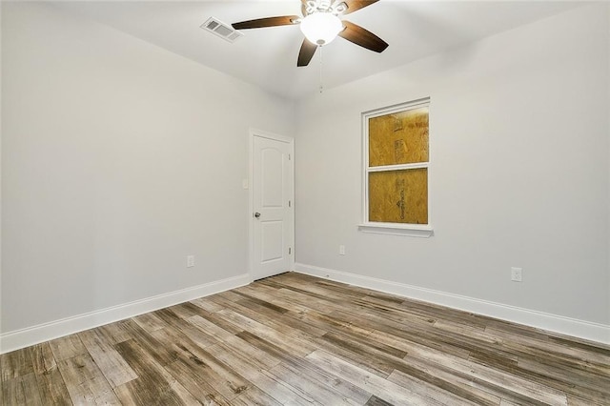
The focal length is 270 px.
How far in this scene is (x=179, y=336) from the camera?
2258mm

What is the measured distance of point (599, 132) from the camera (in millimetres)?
2174

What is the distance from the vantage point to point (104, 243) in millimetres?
2516

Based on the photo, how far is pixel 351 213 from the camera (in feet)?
12.1

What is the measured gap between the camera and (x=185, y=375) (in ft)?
5.74

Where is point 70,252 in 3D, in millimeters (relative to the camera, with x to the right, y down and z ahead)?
(-1995, 417, 2330)

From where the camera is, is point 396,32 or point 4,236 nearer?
point 4,236

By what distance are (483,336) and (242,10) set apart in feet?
10.9

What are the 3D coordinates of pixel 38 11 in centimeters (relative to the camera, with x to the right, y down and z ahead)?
(-213, -153, 219)

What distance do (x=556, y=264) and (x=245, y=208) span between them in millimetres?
3271

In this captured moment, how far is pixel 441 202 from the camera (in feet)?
9.68

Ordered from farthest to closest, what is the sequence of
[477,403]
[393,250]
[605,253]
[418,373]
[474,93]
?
[393,250]
[474,93]
[605,253]
[418,373]
[477,403]

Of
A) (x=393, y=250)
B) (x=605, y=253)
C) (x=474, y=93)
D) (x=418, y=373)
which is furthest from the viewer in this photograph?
(x=393, y=250)

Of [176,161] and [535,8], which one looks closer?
[535,8]

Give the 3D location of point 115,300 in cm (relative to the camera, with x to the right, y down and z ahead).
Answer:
(-178, 92, 258)

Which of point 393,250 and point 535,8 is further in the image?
point 393,250

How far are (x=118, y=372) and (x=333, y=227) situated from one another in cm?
274

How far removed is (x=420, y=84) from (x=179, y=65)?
2691 mm

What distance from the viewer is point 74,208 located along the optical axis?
2.36 m

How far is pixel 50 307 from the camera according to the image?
224cm

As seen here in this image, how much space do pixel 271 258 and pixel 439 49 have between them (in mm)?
3303

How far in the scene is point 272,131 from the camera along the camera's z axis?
4035 mm

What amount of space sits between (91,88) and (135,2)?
2.74 feet
